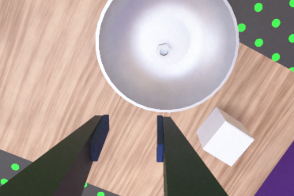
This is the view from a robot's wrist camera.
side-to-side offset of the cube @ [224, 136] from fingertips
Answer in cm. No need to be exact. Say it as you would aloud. Nine centimetres to the right
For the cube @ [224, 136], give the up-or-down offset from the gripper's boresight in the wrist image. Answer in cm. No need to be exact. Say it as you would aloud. Ten centimetres down
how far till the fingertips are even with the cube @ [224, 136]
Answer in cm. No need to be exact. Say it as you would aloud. Fifteen centimetres
